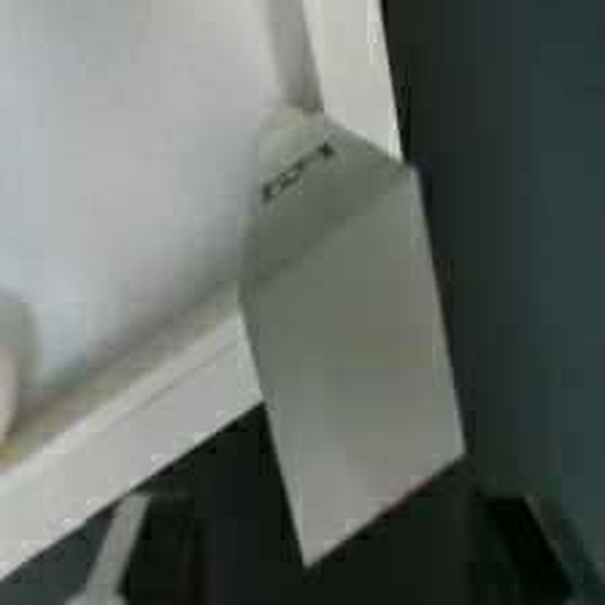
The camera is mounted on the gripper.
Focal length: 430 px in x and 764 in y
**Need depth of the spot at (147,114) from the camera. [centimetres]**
19.2 centimetres

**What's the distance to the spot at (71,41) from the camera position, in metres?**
0.182 metres

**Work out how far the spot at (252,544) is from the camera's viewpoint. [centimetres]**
25.8 centimetres

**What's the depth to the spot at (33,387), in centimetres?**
21.5 centimetres

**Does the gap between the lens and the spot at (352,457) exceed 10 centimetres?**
no

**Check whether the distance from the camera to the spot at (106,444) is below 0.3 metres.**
yes

